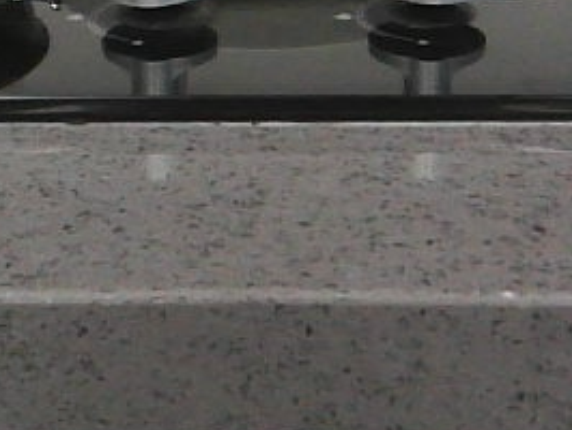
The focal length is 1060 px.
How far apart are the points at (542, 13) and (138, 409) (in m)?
0.654
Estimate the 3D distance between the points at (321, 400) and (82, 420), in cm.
5.6
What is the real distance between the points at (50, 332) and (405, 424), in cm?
8.4
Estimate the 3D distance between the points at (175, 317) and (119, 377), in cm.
2.1
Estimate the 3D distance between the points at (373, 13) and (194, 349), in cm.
20.3
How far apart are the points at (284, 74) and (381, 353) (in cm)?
63.2
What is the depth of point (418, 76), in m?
0.357
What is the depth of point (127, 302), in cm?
23.4
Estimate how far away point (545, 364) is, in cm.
23.8
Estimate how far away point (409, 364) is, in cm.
23.8
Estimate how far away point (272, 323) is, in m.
0.235
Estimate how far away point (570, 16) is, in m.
0.832
